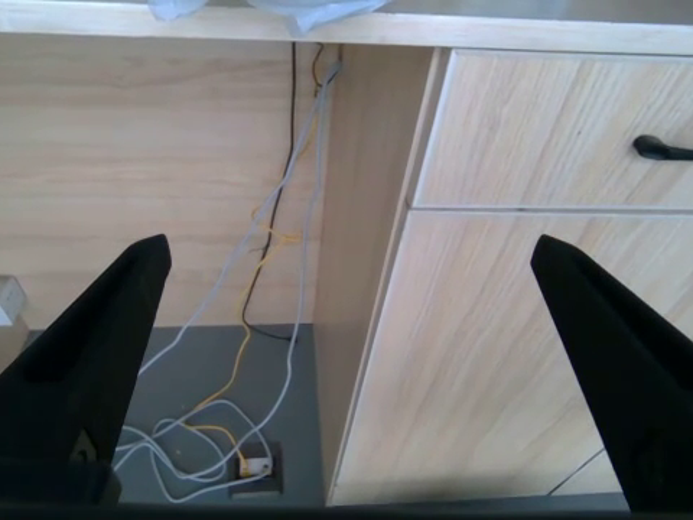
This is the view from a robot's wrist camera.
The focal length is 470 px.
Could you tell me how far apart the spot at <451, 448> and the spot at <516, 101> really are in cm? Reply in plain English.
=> Estimated: 54.4 cm.
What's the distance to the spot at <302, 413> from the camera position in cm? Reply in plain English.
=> Close to 110.7 cm.
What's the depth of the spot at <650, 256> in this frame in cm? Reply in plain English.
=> Maybe 45.2 cm.
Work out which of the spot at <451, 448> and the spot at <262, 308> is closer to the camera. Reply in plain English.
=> Looks like the spot at <451, 448>.
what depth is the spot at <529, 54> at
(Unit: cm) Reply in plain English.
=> About 30.5 cm from the camera.
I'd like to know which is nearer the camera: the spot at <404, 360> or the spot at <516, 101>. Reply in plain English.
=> That would be the spot at <516, 101>.
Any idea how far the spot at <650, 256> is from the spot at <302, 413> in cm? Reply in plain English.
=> That's roughly 83.3 cm.
